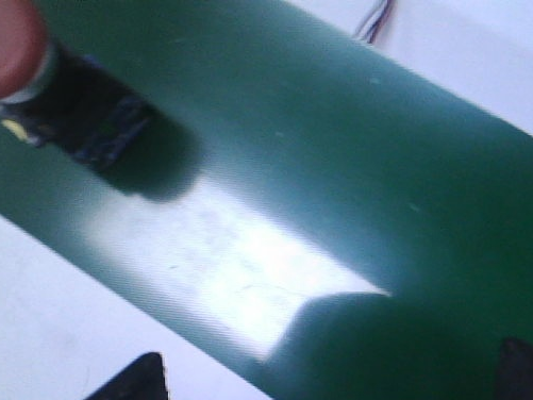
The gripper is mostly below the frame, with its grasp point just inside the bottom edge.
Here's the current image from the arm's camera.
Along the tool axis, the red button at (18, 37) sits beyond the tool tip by 5.3 cm.
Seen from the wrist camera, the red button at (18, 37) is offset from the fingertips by 8.4 cm to the left.
